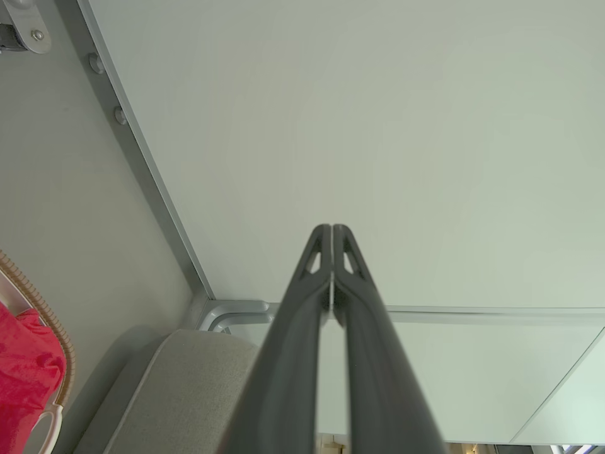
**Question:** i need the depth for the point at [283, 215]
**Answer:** Its depth is about 27.9 inches.

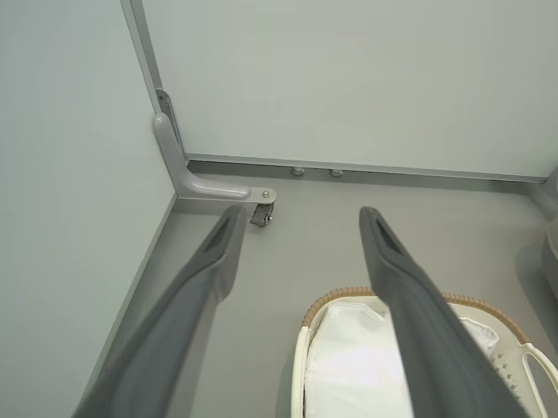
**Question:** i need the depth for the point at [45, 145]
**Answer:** Its depth is about 10.9 inches.

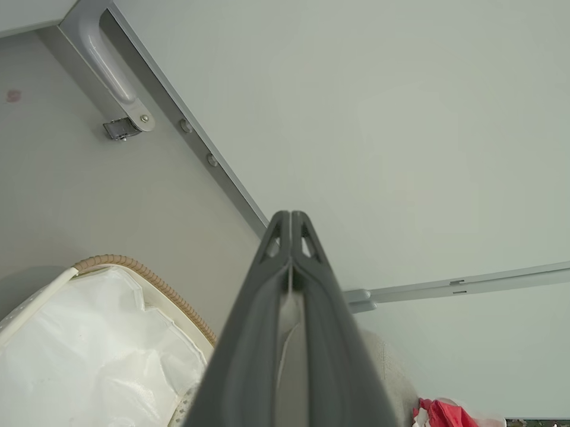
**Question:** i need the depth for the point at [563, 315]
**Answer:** Its depth is about 30.9 inches.

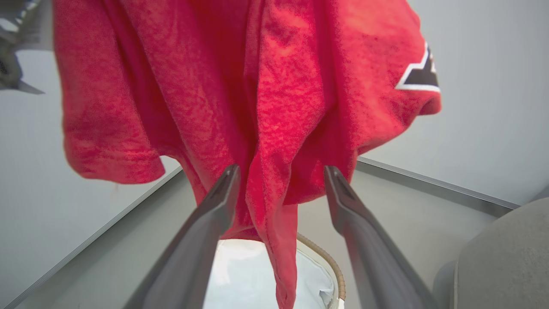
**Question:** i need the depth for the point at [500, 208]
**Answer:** Its depth is about 23.1 inches.

